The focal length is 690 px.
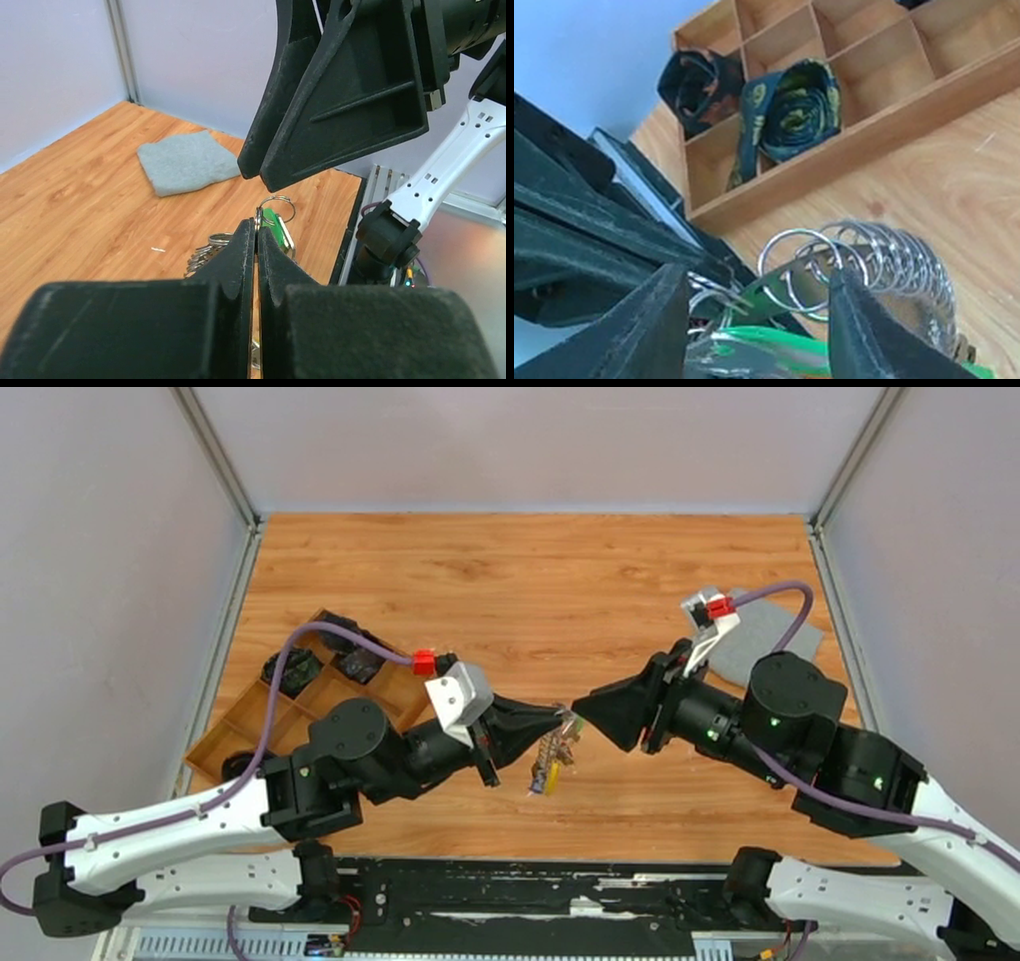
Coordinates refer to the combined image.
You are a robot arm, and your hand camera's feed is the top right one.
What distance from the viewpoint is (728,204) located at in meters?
0.635

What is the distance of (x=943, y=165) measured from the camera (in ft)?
1.854

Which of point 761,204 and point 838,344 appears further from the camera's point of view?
point 761,204

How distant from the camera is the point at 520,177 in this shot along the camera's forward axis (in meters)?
0.176

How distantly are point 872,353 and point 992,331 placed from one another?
16.61 inches

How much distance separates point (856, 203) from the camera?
0.600m

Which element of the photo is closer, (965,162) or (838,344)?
(838,344)

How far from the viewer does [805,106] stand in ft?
2.061

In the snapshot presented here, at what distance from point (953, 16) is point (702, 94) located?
0.253 metres

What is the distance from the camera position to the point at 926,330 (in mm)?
211

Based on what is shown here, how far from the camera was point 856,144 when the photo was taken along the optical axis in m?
0.586

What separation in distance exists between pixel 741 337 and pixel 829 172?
446 millimetres

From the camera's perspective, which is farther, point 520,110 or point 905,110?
point 905,110

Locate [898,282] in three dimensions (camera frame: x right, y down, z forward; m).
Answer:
(0.039, 0.027, 0.202)

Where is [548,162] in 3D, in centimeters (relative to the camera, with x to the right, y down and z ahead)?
(-5.6, -0.7, 17.9)

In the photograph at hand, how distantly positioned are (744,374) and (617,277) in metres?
0.043

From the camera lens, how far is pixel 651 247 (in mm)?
173
